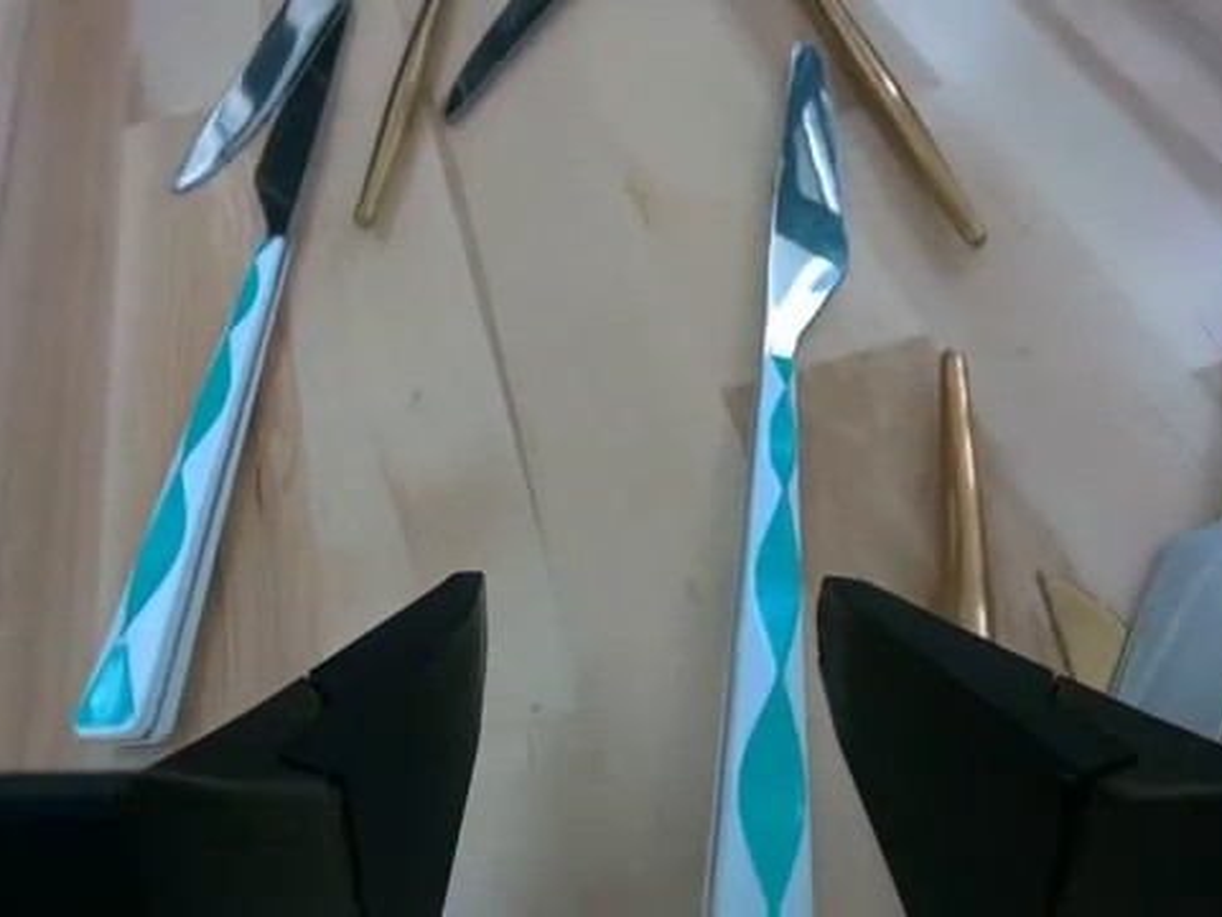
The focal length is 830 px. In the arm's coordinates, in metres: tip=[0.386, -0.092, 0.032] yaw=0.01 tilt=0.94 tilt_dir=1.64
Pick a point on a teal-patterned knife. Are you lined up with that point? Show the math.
Teal-patterned knife: at (775, 587)
Where the gripper would land, going straight down: (655, 693)
Error right in the image ≈ 0.022 m
Error up in the image ≈ 0.017 m
Image right, in the arm's axes = (cos(yaw), sin(yaw)) = (cos(0.01), sin(0.01)) = (1.000, 0.010)
Image up, in the arm's axes = (-sin(yaw), cos(yaw)) = (-0.010, 1.000)
Move = error right × image right + error up × image up = 0.022 × (1.000, 0.010) + 0.017 × (-0.010, 1.000) = (0.022, 0.017) m
Target = tip + move = (0.386, -0.092) + (0.022, 0.017) = (0.408, -0.075) m
Length of the move = √(0.022² + 0.017²) = 0.028 m
Lined up (within 0.02 m)? 0.028 ≥ 0.02, so no
